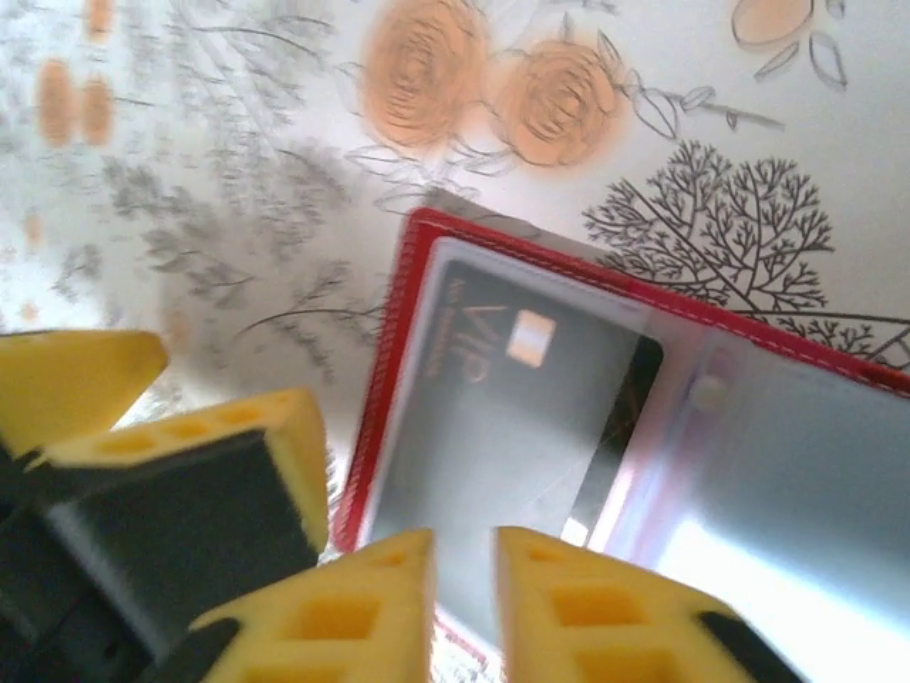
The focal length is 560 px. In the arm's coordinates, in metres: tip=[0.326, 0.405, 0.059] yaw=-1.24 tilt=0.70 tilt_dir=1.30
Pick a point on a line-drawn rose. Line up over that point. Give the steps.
Line-drawn rose: at (428, 50)
Where the gripper would land: (570, 482)
Offset right in the picture ≈ -0.035 m
Offset up in the picture ≈ 0.106 m
Picture right, in the arm's axes = (cos(yaw), sin(yaw)) = (cos(-1.24), sin(-1.24)) = (0.325, -0.946)
Picture up, in the arm's axes = (-sin(yaw), cos(yaw)) = (0.946, 0.325)
Move = offset right × picture right + offset up × picture up = -0.035 × (0.325, -0.946) + 0.106 × (0.946, 0.325) = (0.089, 0.068) m
Target = tip + move = (0.326, 0.405) + (0.089, 0.068) = (0.415, 0.473) m
Length of the move = √(0.089² + 0.068²) = 0.112 m
Already lined up (within 0.02 m)? 0.112 ≥ 0.02, so no
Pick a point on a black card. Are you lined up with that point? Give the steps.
Black card: at (509, 420)
Where the gripper would land: (570, 482)
Offset right in the picture ≈ -0.015 m
Offset up in the picture ≈ 0.014 m
Picture right, in the arm's axes = (cos(yaw), sin(yaw)) = (cos(-1.24), sin(-1.24)) = (0.325, -0.946)
Picture up, in the arm's axes = (-sin(yaw), cos(yaw)) = (0.946, 0.325)
Move = offset right × picture right + offset up × picture up = -0.015 × (0.325, -0.946) + 0.014 × (0.946, 0.325) = (0.008, 0.019) m
Target = tip + move = (0.326, 0.405) + (0.008, 0.019) = (0.334, 0.424) m
Length of the move = √(0.008² + 0.019²) = 0.021 m
Lined up (within 0.02 m)? 0.021 ≥ 0.02, so no
